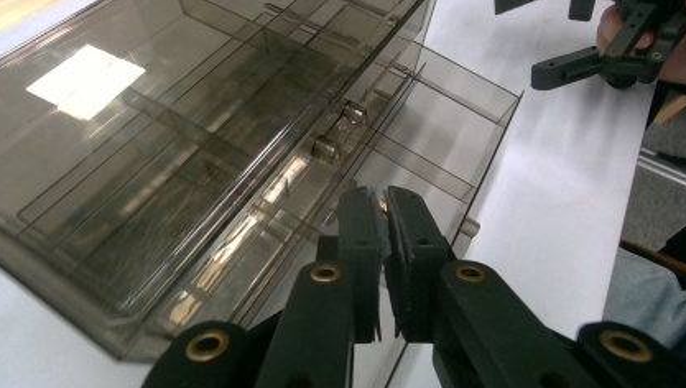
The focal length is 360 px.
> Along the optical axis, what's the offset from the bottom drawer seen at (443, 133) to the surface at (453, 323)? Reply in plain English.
I'd say -21.5 cm.
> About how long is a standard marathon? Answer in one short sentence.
A standard marathon is about 42.2 kilometres long.
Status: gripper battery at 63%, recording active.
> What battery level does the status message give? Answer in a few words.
63%
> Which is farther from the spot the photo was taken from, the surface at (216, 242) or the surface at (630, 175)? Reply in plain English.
The surface at (630, 175) is further away.
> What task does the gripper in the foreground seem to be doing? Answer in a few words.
Working at an open drawer
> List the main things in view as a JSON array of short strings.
["smoky clear plastic drawer unit", "open drawer", "black gripper", "second black gripper", "hand", "white table"]
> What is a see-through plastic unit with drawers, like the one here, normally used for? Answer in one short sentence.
It is used to store and organize small items.
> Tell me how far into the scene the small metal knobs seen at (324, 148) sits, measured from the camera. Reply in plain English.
15.8 cm, roughly.
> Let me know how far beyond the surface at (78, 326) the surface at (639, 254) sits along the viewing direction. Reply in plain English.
By about 30.1 cm.
